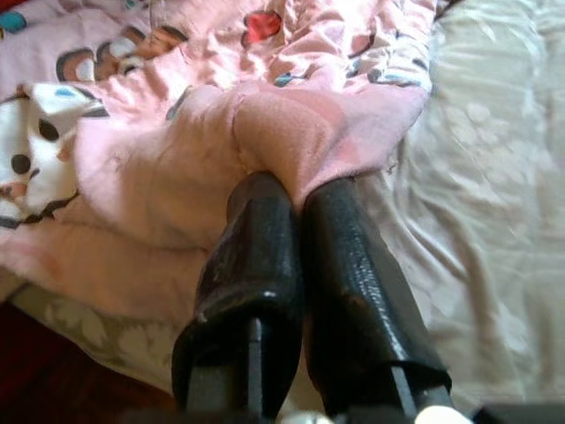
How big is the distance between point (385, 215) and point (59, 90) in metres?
0.357

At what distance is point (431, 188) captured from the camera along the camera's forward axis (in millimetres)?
380

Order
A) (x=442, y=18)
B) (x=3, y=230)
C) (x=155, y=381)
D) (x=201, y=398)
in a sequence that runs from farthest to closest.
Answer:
(x=442, y=18) > (x=155, y=381) > (x=3, y=230) > (x=201, y=398)

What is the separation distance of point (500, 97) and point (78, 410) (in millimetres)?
1002

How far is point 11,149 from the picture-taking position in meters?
0.329

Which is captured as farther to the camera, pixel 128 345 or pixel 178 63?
pixel 178 63

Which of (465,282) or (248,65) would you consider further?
(248,65)

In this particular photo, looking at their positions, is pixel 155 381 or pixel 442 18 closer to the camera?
pixel 155 381

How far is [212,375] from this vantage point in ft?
0.229

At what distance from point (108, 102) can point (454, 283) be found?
42.0 centimetres

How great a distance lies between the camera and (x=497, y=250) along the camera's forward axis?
1.112 ft

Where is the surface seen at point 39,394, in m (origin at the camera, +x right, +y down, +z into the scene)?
(-0.548, 0.424, 0.803)

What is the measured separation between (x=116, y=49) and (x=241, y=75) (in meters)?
0.224

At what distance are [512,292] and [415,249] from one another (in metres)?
0.091

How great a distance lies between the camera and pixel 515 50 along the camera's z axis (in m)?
0.487

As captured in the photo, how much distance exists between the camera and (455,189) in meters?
0.378

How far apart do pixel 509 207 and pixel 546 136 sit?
0.394 ft

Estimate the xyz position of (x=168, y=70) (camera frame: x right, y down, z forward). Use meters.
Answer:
(-0.143, -0.179, 0.451)

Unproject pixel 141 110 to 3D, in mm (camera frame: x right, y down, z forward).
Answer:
(-162, -115, 411)

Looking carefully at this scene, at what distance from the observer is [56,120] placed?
0.324 meters

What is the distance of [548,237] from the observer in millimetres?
344

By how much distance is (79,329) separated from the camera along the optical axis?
370 mm

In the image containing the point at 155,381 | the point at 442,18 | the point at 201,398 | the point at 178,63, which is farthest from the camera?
the point at 442,18
